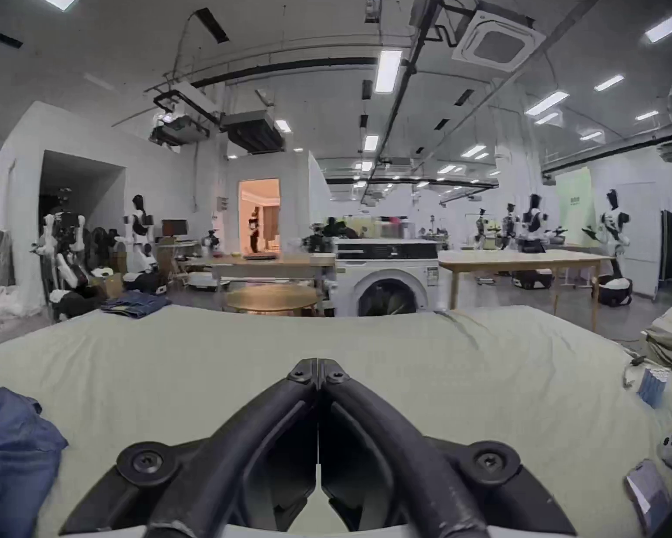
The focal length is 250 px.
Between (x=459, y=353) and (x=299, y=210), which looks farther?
(x=299, y=210)

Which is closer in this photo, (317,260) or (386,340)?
(386,340)

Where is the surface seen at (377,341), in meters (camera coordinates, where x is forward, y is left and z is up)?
(0.723, -0.126, -0.220)

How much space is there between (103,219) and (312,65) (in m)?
5.02

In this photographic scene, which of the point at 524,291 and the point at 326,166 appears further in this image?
the point at 326,166

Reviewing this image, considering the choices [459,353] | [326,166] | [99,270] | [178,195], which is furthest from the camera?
[326,166]

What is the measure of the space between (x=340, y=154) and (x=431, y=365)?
8.35 metres

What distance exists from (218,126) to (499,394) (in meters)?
6.50

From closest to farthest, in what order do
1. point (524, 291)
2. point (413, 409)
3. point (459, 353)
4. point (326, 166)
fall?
1. point (413, 409)
2. point (459, 353)
3. point (524, 291)
4. point (326, 166)

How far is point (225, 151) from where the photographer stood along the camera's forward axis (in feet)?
19.00

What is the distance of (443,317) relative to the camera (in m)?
0.90

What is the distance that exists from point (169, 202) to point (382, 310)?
5587mm

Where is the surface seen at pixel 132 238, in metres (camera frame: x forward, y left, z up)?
(2.777, 2.970, 0.406)

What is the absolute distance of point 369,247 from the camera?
1.31 meters

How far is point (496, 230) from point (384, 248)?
234.46 inches

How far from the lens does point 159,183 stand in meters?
4.39

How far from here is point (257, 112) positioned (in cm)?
432.3

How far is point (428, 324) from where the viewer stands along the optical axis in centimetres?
83.4

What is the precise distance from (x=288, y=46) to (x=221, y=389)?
16.086 feet

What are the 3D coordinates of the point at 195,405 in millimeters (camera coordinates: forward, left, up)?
(382, 265, -269)

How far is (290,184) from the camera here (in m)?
6.04

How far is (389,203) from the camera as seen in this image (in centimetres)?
762.0

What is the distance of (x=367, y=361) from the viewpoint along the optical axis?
0.60 metres
